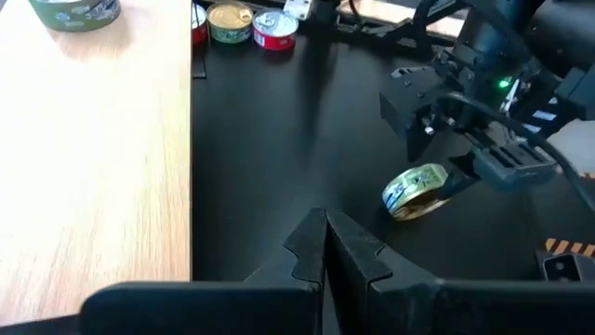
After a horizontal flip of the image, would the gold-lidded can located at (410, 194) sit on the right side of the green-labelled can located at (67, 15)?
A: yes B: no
B

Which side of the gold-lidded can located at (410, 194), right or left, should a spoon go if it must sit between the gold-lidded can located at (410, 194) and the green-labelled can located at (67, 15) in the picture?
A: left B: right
A

